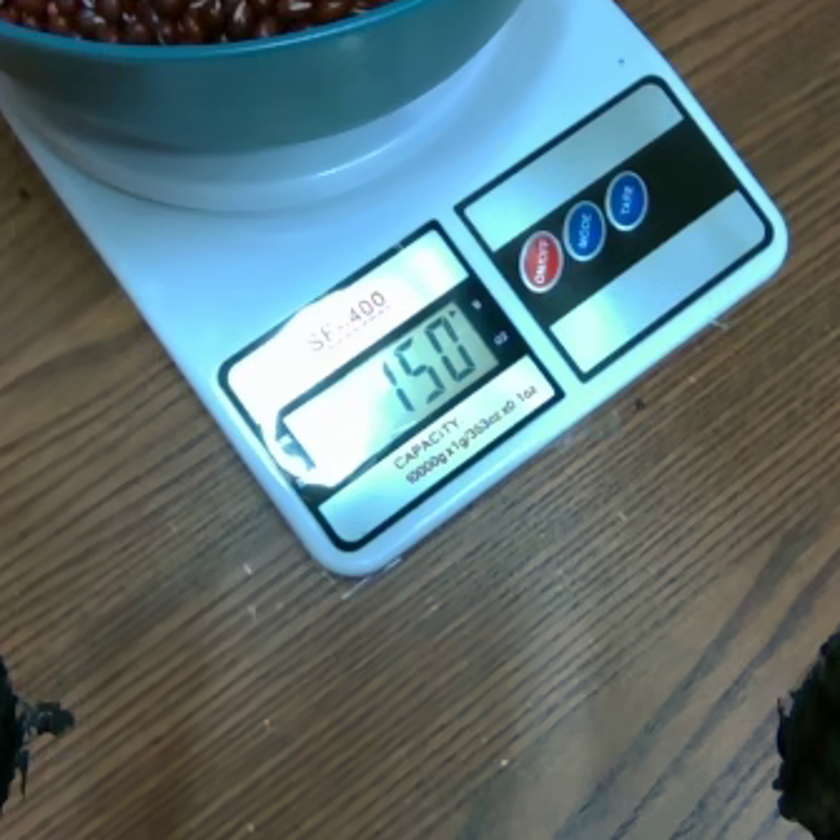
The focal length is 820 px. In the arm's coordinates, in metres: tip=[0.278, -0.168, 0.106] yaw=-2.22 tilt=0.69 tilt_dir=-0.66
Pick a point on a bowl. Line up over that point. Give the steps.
Bowl: at (244, 96)
Spot straight below the gripper: (409, 650)
Error right in the image ≈ -0.031 m
Error up in the image ≈ 0.098 m
Image right, in the arm's axes = (cos(yaw), sin(yaw)) = (cos(-2.22), sin(-2.22)) = (-0.605, -0.797)
Image up, in the arm's axes = (-sin(yaw), cos(yaw)) = (0.797, -0.605)
Move = error right · image right + error up · image up = -0.031 · (-0.605, -0.797) + 0.098 · (0.797, -0.605) = (0.097, -0.035) m
Target = tip + move = (0.278, -0.168) + (0.097, -0.035) = (0.375, -0.203) m
Distance to move = √(0.097² + (-0.035)²) = 0.103 m
Lined up before the move (within 0.02 m)? 0.103 ≥ 0.02, so no
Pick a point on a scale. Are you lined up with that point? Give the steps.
Scale: at (618, 284)
Spot straight below the gripper: (409, 650)
Error right in the image ≈ 0.052 m
Error up in the image ≈ 0.092 m
Image right, in the arm's axes = (cos(yaw), sin(yaw)) = (cos(-2.22), sin(-2.22)) = (-0.605, -0.797)
Image up, in the arm's axes = (-sin(yaw), cos(yaw)) = (0.797, -0.605)
Move = error right · image right + error up · image up = 0.052 · (-0.605, -0.797) + 0.092 · (0.797, -0.605) = (0.042, -0.097) m
Target = tip + move = (0.278, -0.168) + (0.042, -0.097) = (0.320, -0.265) m
Distance to move = √(0.042² + (-0.097)²) = 0.106 m
Lined up (within 0.02 m)? 0.106 ≥ 0.02, so no
